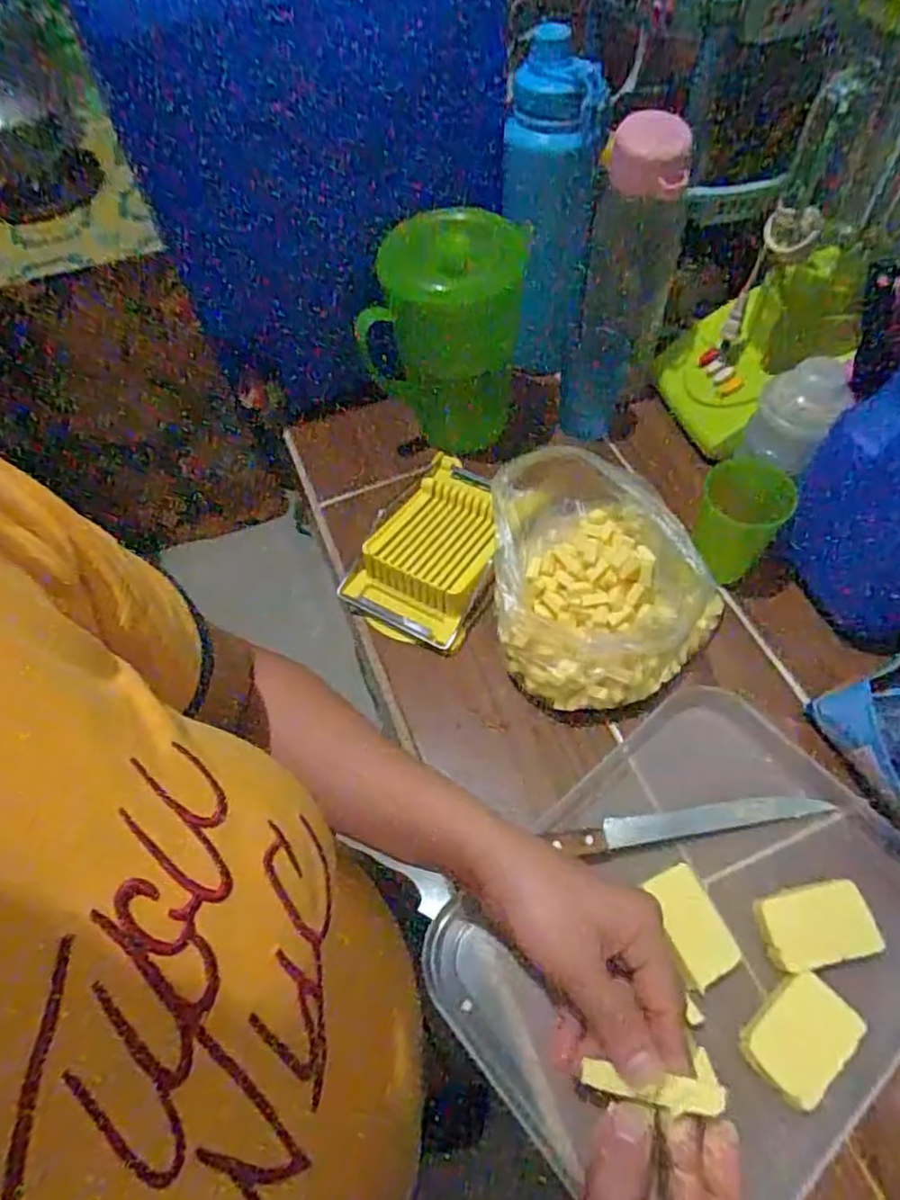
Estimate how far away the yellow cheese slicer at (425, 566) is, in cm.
59.9
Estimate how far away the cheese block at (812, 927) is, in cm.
43.1
